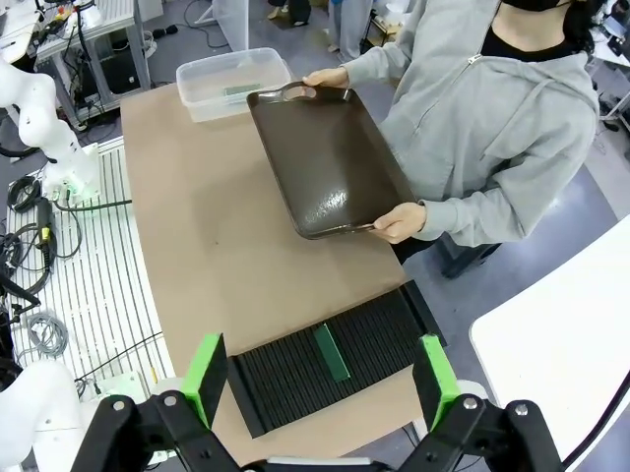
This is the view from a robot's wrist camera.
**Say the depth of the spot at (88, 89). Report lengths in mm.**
1791mm

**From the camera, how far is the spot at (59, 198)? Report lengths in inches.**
36.0in

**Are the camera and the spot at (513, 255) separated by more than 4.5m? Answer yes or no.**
no

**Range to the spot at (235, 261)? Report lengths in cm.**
82.5cm

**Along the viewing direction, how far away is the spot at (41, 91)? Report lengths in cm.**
65.9cm

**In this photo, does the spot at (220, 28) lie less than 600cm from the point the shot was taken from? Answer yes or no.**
yes

